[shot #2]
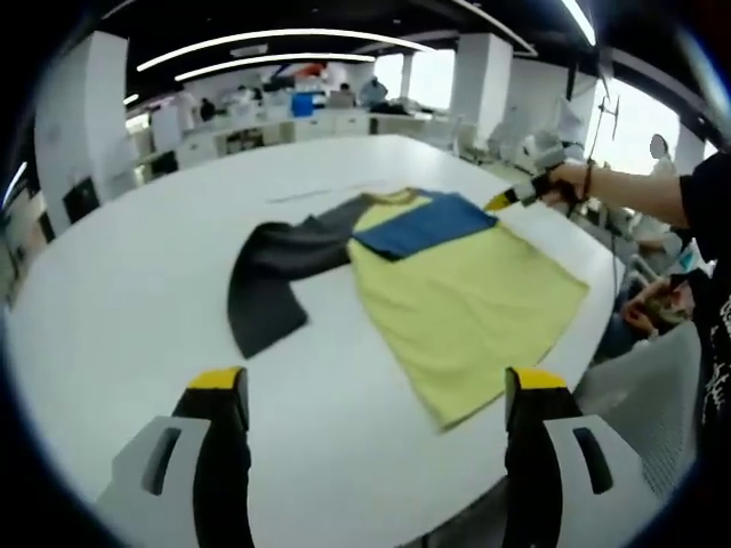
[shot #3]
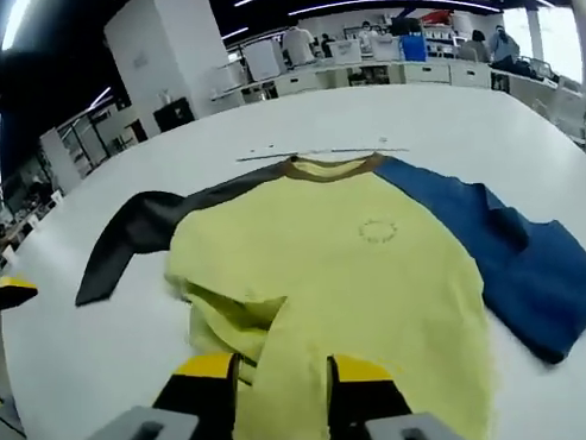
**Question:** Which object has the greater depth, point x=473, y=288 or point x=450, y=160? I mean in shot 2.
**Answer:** Point x=450, y=160 is more distant.

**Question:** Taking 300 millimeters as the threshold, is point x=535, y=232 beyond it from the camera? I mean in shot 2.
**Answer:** yes

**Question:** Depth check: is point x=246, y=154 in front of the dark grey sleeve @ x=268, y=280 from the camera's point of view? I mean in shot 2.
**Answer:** no

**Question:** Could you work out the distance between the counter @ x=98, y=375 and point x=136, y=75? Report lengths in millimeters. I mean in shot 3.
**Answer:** Approximately 3330 millimeters.

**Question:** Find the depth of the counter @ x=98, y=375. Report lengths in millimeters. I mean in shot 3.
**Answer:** Roughly 146 millimeters.

